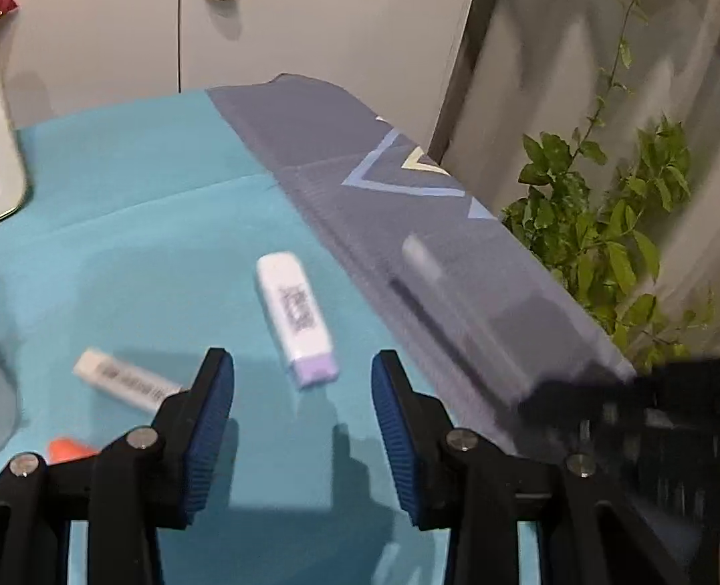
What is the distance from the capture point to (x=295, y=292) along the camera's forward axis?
8.28 inches

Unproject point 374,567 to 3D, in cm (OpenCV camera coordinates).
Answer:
(1.0, 11.6, 14.4)

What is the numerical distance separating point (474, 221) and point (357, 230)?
0.102m

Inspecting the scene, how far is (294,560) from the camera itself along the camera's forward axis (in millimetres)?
140

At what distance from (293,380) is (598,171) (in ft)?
2.084

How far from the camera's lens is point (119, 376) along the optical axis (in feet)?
0.537

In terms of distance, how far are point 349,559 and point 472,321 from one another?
0.156m

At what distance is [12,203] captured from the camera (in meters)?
0.210

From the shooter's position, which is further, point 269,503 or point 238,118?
point 238,118

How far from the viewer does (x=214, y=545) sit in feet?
0.448

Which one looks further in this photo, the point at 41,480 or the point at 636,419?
the point at 636,419

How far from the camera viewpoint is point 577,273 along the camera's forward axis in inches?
21.72

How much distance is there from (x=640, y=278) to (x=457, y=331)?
0.480 metres

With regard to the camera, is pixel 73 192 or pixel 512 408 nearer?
pixel 512 408

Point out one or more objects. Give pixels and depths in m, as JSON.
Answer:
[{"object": "printed sleeve", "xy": [126, 380], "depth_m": 0.163}]

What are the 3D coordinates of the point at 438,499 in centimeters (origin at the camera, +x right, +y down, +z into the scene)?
(1.5, 3.8, 6.8)

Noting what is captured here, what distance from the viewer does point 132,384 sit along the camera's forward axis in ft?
0.534

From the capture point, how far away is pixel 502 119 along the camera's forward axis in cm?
79.6
